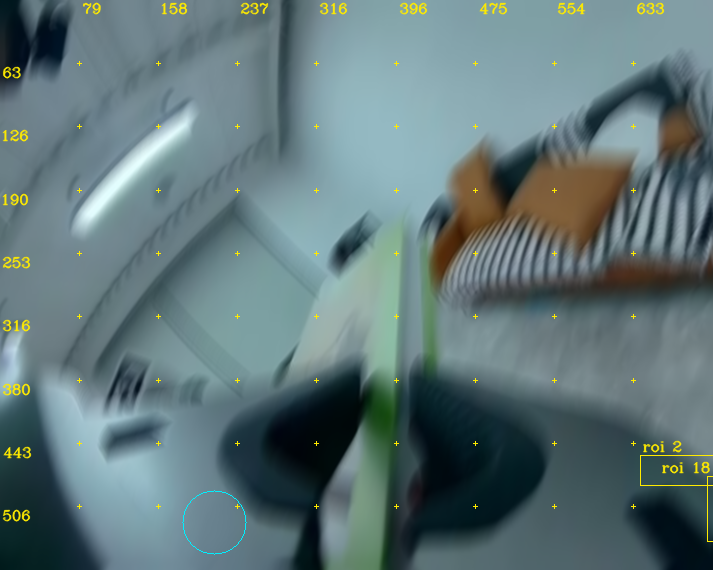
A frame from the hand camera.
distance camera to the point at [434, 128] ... 142.8 cm
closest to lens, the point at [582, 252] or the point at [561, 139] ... the point at [582, 252]
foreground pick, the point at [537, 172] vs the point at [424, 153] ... the point at [537, 172]
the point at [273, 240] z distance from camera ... 352.7 cm
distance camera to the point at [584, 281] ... 68.9 cm
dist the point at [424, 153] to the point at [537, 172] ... 103.5 cm
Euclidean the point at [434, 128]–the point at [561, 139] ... 92.0 cm
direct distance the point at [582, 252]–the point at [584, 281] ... 15.4 cm
